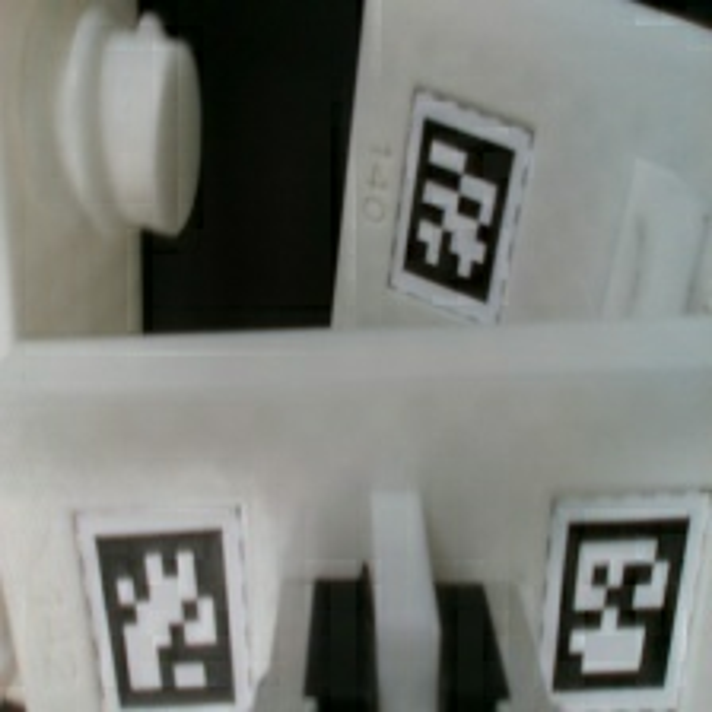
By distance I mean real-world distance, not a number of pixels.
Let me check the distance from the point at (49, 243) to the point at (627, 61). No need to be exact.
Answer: 12 centimetres.
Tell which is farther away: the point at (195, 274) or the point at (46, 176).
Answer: The point at (195, 274).
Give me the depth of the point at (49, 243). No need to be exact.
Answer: 10 centimetres.
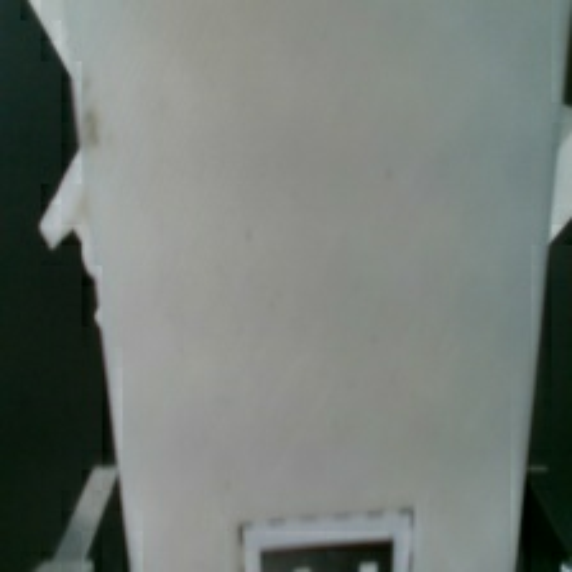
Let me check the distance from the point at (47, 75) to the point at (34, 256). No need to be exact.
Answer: 6 centimetres.
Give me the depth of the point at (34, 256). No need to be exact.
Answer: 23 centimetres.
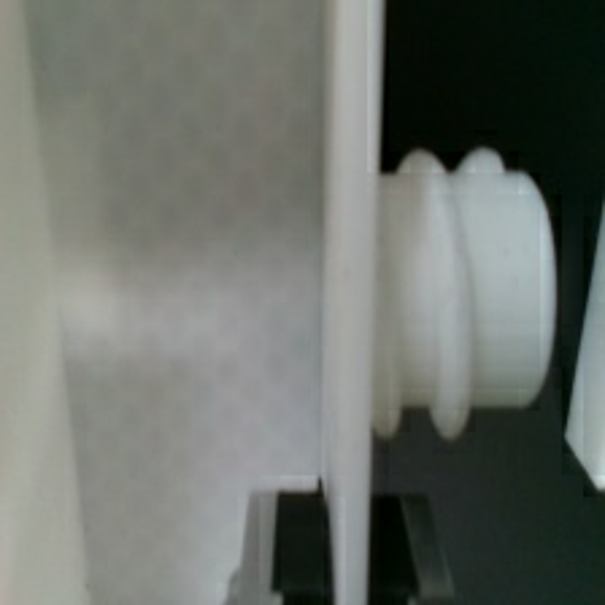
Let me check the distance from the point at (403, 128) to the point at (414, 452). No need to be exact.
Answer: 4 centimetres.
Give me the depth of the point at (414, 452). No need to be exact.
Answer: 11 centimetres.
